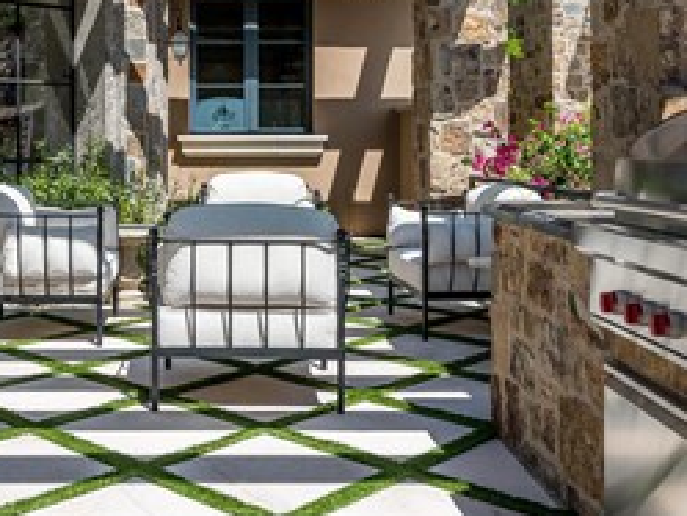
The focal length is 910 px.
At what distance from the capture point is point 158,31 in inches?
289

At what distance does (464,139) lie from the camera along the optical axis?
24.3 ft

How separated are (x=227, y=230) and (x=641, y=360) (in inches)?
75.2

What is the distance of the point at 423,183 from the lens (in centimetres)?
750

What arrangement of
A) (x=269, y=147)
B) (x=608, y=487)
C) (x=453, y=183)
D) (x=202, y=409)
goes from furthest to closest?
1. (x=269, y=147)
2. (x=453, y=183)
3. (x=202, y=409)
4. (x=608, y=487)

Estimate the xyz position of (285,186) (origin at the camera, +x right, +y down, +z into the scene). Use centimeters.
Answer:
(-39, -48, 604)

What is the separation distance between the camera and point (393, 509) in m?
2.91

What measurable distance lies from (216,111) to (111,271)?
4.62 m

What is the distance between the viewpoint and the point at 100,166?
6.19 m

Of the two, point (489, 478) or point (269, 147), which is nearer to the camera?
point (489, 478)

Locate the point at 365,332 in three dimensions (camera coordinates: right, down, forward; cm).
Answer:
(10, 39, 516)

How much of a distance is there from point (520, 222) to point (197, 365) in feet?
6.43

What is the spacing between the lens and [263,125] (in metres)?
9.44

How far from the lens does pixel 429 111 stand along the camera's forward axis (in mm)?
7418

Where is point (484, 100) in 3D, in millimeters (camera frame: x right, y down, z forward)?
(1093, -1268, 7384)

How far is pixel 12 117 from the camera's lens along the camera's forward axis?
5.91 meters

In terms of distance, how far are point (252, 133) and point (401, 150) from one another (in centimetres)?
154

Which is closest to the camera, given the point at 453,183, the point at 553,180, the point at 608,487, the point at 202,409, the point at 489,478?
the point at 608,487

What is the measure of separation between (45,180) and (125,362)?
1739mm

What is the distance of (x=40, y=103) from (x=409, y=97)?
14.6 feet

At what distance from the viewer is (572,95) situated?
367 inches

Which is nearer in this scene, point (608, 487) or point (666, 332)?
point (666, 332)

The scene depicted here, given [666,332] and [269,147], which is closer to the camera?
[666,332]
